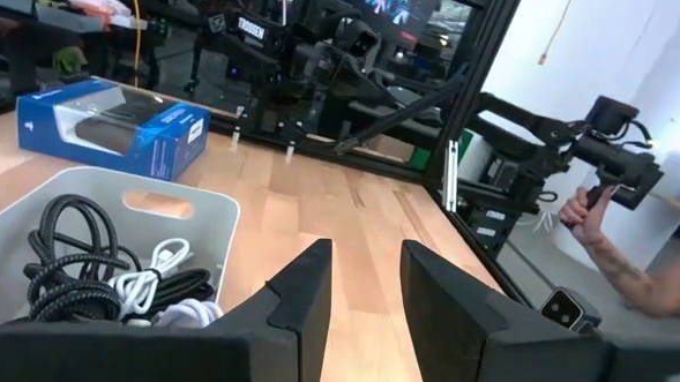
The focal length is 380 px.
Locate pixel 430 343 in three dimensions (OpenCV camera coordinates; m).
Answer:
(0.020, 0.033, 0.082)

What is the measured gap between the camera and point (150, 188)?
1.043 feet

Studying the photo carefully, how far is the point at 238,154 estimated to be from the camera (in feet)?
2.183

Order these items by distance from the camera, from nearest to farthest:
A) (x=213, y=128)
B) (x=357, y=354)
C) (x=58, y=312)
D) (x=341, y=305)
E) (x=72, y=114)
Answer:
(x=58, y=312) < (x=357, y=354) < (x=341, y=305) < (x=72, y=114) < (x=213, y=128)

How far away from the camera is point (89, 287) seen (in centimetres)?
20.3

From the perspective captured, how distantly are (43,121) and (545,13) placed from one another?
3.216 meters

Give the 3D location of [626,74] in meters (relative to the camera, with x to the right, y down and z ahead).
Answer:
(1.907, -0.777, 2.505)

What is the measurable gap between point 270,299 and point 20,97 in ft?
1.767

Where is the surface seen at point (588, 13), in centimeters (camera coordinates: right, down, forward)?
(172.4, -123.6, 260.7)

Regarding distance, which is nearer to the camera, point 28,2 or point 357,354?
point 357,354

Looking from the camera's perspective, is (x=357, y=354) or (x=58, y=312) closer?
(x=58, y=312)

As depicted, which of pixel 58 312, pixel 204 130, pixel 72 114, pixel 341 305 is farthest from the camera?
pixel 204 130

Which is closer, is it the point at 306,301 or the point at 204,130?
the point at 306,301

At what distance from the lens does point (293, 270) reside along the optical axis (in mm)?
82

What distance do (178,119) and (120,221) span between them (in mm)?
253

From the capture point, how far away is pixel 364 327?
0.355 metres

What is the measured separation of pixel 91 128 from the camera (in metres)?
0.471

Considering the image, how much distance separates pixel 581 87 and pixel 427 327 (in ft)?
10.450

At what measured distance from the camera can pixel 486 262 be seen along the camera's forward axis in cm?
57.2

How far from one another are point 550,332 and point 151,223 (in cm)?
33.6

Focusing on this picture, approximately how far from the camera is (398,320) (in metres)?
0.380

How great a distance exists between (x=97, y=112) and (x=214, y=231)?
0.287 meters

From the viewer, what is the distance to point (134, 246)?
1.094ft
